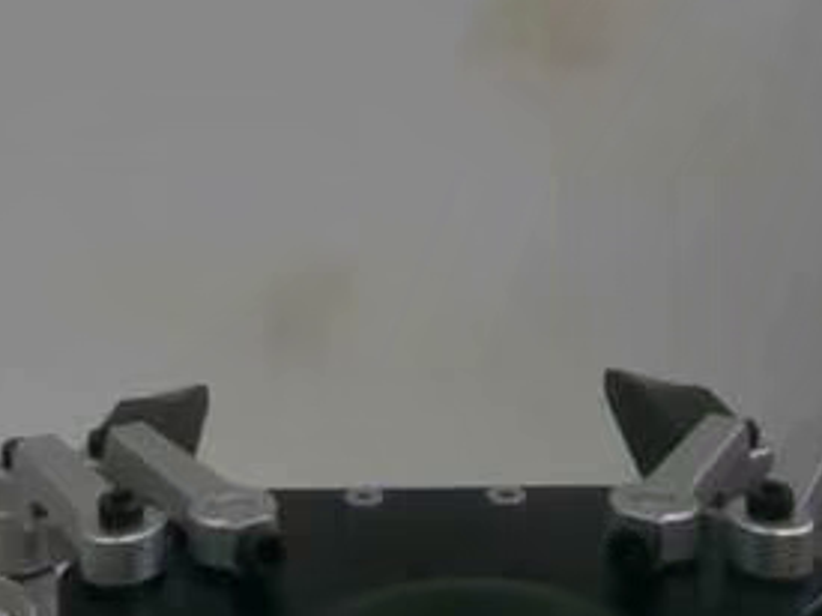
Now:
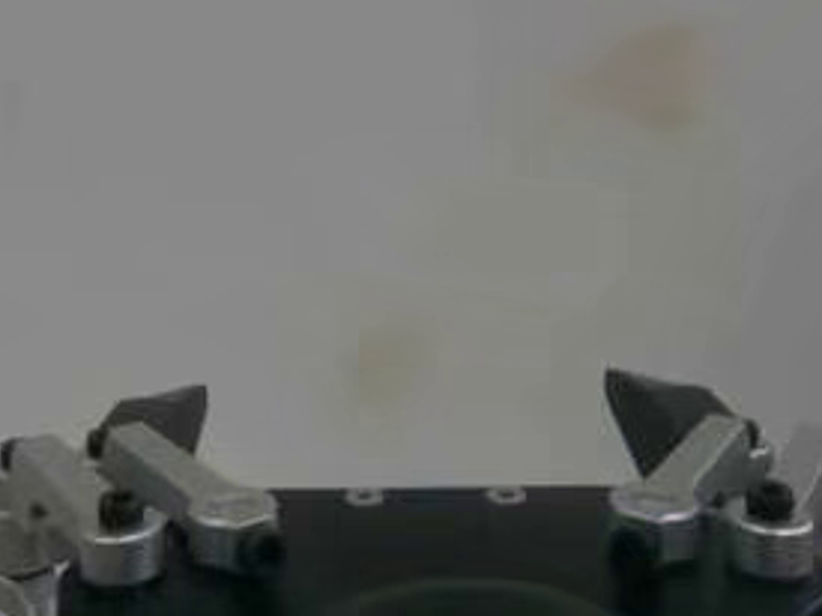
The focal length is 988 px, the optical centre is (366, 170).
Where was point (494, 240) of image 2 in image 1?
[410, 185]
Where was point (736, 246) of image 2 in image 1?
[654, 186]
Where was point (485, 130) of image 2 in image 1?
[397, 73]
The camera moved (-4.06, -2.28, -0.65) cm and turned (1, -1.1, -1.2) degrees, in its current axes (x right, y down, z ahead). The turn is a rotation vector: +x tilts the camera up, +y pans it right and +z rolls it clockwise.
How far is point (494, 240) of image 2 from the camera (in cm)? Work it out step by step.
Same point in image 1: (410, 185)
Lens distortion: small
Corrected for the turn = (410, 185) rotated by (-1, 1.1, 1.2) degrees = (429, 203)
Parallax in x = 429 - 494 = -65 px
Pixels from centre = 429 - 366 = 63 px
Depth = (focal length * move right - pixels from centre * move ahead) / parallax = (988 * (-4.06) - 63 * (-0.65)) / (-65) = (-4011.28 - (-40.95)) / (-65) = -3970.33 / (-65) = 61.1 cm
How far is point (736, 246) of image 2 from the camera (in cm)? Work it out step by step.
Same point in image 1: (654, 186)
Lens distortion: small
Corrected for the turn = (654, 186) rotated by (-1, 1.1, 1.2) degrees = (674, 210)
Parallax in x = 674 - 736 = -62 px
Pixels from centre = 674 - 366 = 308 px
Depth = (focal length * move right - pixels from centre * move ahead) / parallax = (988 * (-4.06) - 308 * (-0.65)) / (-62) = (-4011.28 - (-200.2)) / (-62) = -3811.08 / (-62) = 61.5 cm
